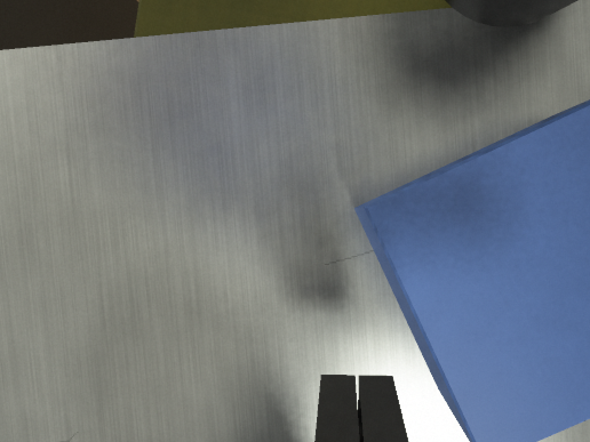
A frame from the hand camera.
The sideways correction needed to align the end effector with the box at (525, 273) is 4.4 cm right.
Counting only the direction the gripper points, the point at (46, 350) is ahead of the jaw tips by 3.9 cm.
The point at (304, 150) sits 16.1 cm from the camera.
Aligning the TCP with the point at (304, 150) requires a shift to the left.
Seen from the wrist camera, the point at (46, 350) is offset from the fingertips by 12.0 cm left.
